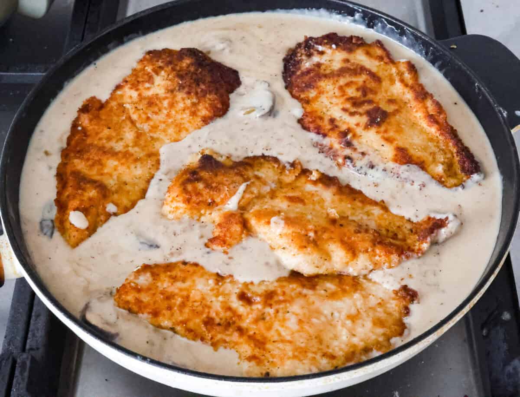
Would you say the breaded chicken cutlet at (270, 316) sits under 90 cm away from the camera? Yes
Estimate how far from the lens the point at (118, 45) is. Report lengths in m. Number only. 0.617
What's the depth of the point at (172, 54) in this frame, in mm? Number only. 609
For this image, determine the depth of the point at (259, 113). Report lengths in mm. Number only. 576
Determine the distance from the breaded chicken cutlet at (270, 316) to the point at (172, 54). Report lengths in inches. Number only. 8.6
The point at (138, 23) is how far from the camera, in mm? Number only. 619
